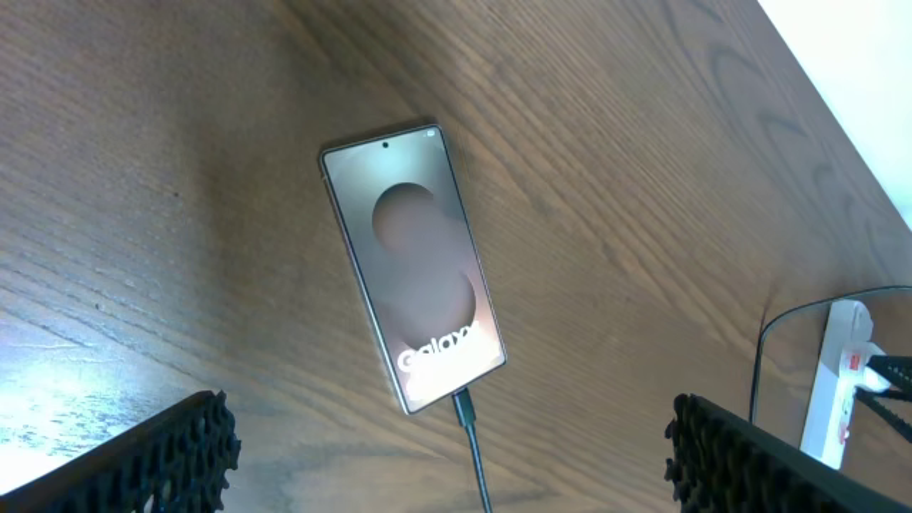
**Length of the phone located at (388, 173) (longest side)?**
~6.3 inches.

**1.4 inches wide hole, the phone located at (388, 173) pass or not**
Nope.

